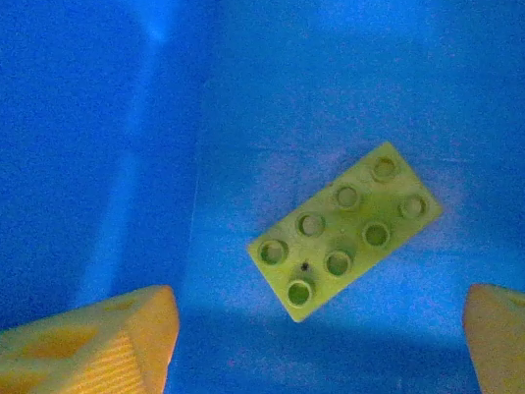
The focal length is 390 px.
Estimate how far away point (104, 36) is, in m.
0.098
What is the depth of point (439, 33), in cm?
14.1
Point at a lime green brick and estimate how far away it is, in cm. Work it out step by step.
Pixel: (311, 253)
Edge pixels: (271, 285), (415, 176)
Size in the image = √((415 − 271)² + (285 − 176)²) = 181 px
True size ≈ 6.1 cm
Depth = focal length × true size ÷ size in the image = 390 × 6.1 ÷ 181 = 13.1 cm
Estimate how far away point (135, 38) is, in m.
0.111
